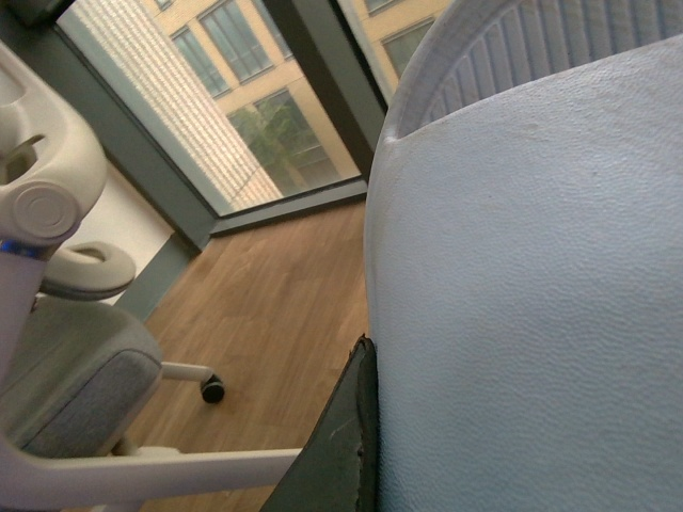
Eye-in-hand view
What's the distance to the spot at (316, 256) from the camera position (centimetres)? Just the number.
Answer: 122.3
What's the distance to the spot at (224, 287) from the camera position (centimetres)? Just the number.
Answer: 138.6
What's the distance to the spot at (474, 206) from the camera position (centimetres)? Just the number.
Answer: 7.2
